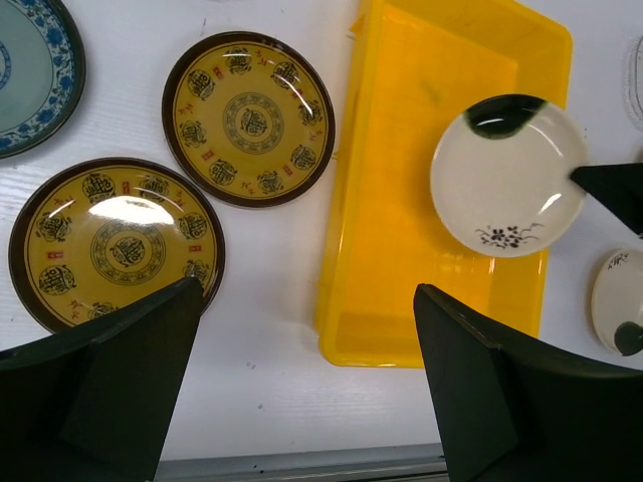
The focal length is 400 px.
[request] To make the centring error on the cream plate near column 503, row 191 worse, should the camera be rotated right or left?
[reply] left
[request] Would the cream plate near column 503, row 191 mostly fit inside a crop of the image's left half?
[reply] no
[request] If the robot turns its camera a little to the right, does the blue-patterned plate near column 41, row 44 move toward the middle of the view?
[reply] no
